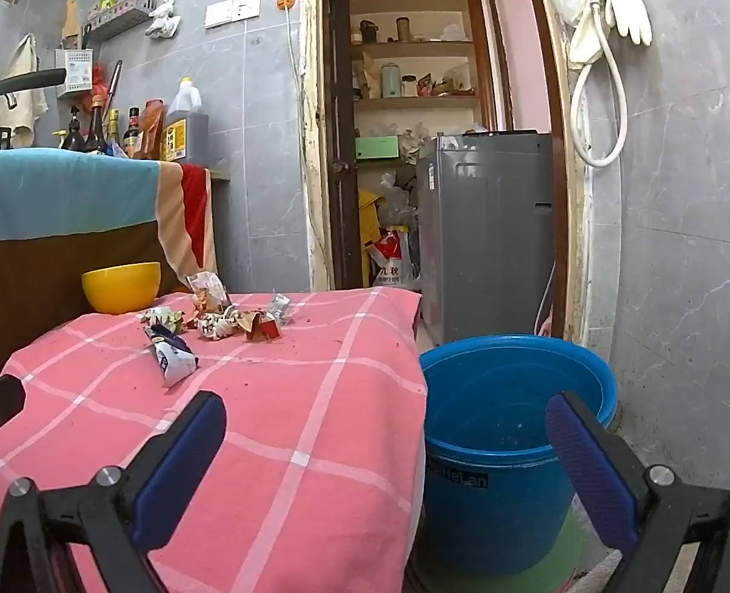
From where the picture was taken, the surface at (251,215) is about 36 inches away.
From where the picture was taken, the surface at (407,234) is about 72 inches away.
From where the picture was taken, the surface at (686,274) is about 22 inches away.
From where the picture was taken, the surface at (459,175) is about 46 inches away.
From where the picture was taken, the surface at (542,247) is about 48 inches away.
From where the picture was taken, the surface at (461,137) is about 45 inches away.
